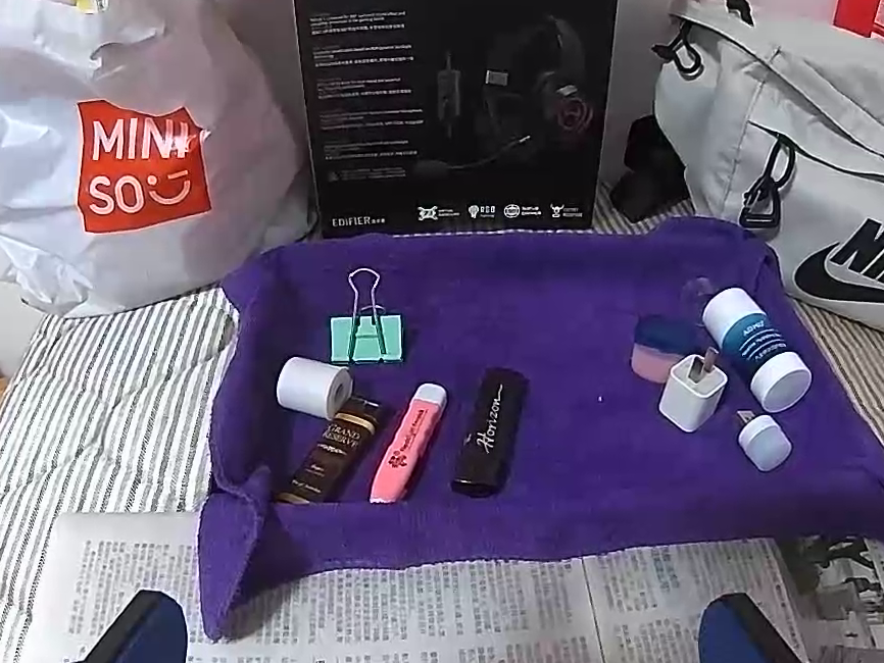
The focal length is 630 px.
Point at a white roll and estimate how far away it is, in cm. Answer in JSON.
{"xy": [313, 386], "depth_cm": 31.6}
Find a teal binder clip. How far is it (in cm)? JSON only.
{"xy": [364, 332], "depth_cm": 35.8}
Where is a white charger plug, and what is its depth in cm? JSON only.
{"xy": [694, 391], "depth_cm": 30.6}
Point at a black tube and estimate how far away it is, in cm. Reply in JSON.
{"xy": [490, 431], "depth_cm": 31.0}
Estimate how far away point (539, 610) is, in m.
0.264
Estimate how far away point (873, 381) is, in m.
0.354
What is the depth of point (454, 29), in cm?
34.3
